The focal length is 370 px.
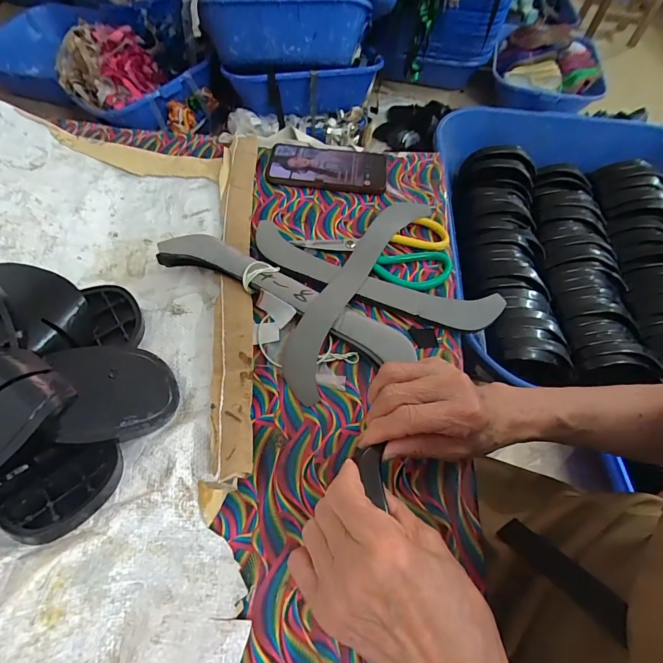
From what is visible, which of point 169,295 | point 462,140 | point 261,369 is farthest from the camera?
point 462,140

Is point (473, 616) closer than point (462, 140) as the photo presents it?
Yes

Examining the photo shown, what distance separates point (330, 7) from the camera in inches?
52.20

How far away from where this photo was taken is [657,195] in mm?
716

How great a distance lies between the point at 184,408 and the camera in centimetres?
35.1

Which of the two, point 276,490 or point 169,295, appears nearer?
point 276,490

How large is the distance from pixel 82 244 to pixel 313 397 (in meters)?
0.324

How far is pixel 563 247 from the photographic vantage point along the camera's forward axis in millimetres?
665

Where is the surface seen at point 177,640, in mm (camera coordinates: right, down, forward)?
(-108, 218, 262)

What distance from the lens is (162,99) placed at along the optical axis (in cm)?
142.2

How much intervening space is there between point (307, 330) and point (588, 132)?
0.790 meters

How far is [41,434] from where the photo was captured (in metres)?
0.280

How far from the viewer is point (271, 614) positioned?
11.00 inches

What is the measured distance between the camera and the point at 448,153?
0.727 metres

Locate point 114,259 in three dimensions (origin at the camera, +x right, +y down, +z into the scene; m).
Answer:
(-0.256, -0.085, 0.439)

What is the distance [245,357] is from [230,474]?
107 millimetres

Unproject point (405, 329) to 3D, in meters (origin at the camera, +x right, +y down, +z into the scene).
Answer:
(0.081, -0.002, 0.408)

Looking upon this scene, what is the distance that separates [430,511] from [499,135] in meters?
0.736

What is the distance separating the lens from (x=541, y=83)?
6.540 feet

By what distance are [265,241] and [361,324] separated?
6.04 inches

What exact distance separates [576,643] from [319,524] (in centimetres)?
26.2

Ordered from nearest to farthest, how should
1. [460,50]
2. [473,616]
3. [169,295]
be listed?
1. [473,616]
2. [169,295]
3. [460,50]
